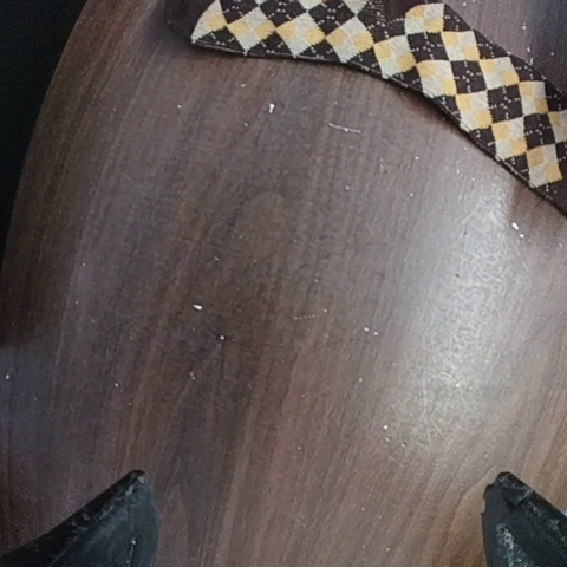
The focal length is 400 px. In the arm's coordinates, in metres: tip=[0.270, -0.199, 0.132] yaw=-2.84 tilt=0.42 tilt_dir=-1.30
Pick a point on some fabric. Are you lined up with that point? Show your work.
Fabric: pixel (425, 50)
Where the gripper would land: (317, 389)
Offset right in the picture ~ 0.066 m
Offset up in the picture ~ 0.203 m
Picture right, in the arm's axes = (cos(yaw), sin(yaw)) = (cos(-2.84), sin(-2.84)) = (-0.955, -0.297)
Picture up, in the arm's axes = (-sin(yaw), cos(yaw)) = (0.297, -0.955)
Move = offset right * picture right + offset up * picture up = 0.066 * (-0.955, -0.297) + 0.203 * (0.297, -0.955) = (-0.003, -0.213) m
New position = tip + move = (0.270, -0.199) + (-0.003, -0.213) = (0.267, -0.412) m
Length of the move = sqrt((-0.003)**2 + (-0.213)**2) = 0.213 m
Lined up (within 0.02 m)? 0.213 >= 0.02, so no
